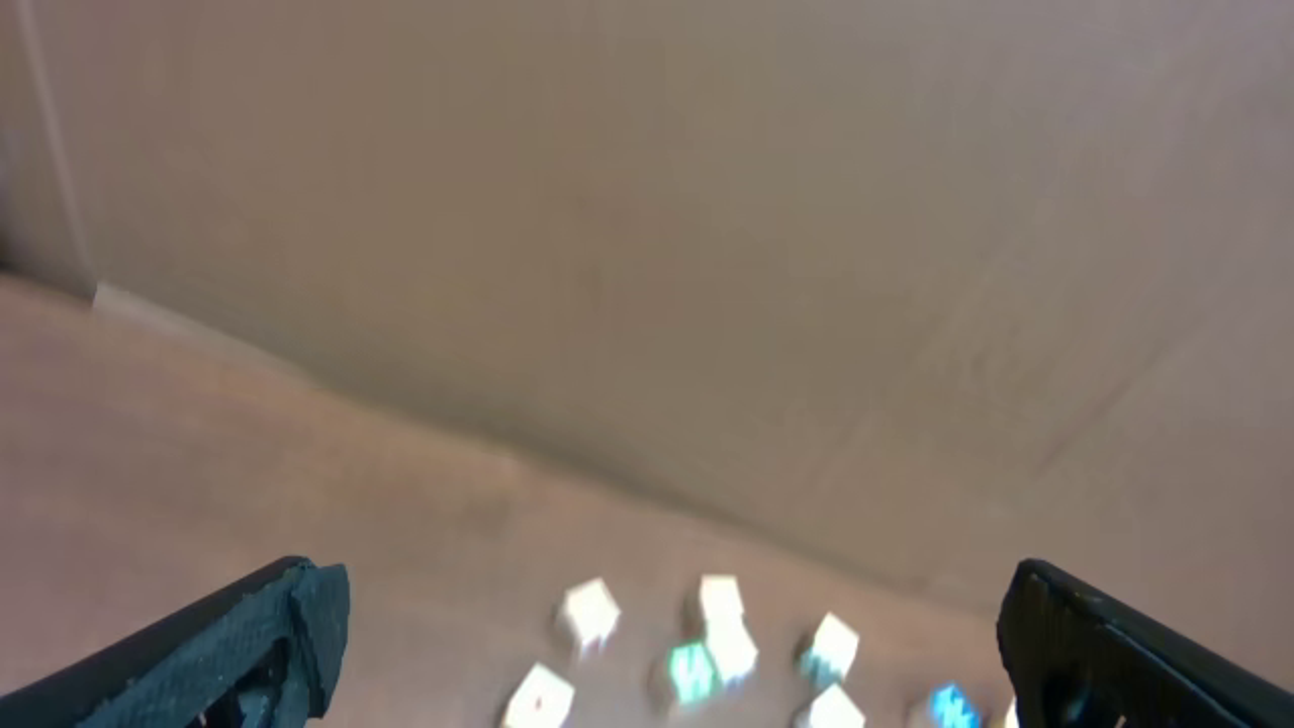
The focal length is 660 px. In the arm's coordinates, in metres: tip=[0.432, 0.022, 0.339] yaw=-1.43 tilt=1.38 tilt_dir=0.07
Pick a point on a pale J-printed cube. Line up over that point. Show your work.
Pale J-printed cube: pixel (540, 690)
Where the gripper would land: below the picture
Offset right in the picture ≈ 0.044 m
Offset up in the picture ≈ 0.136 m
Picture right, in the arm's axes = (cos(yaw), sin(yaw)) = (cos(-1.43), sin(-1.43)) = (0.140, -0.990)
Picture up, in the arm's axes = (-sin(yaw), cos(yaw)) = (0.990, 0.140)
Move = offset right * picture right + offset up * picture up = 0.044 * (0.140, -0.990) + 0.136 * (0.990, 0.140) = (0.141, -0.025) m
Goal = tip + move = (0.432, 0.022) + (0.141, -0.025) = (0.573, -0.003) m
Distance to move = sqrt(0.141^2 + (-0.025)^2) = 0.143 m
Already lined up (within 0.02 m)? 0.143 >= 0.02, so no
